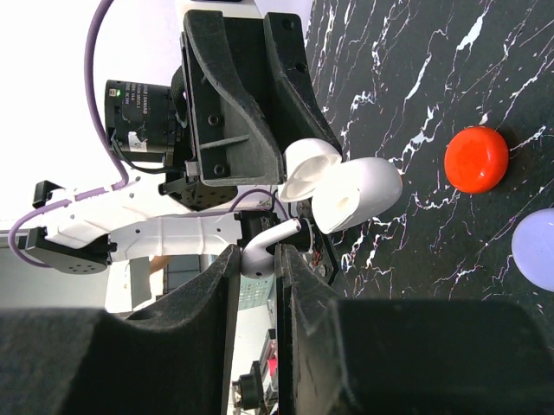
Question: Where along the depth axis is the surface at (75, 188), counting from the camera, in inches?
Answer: Its depth is about 15.8 in.

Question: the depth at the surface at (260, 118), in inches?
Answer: 6.3 in from the camera.

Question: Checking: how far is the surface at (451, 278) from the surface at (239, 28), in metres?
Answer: It comes to 0.263 m.

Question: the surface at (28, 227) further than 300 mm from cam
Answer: yes

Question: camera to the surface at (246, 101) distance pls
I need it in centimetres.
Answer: The surface at (246, 101) sits about 16.9 cm away.

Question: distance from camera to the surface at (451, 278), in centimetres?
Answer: I'd say 29.8 cm.

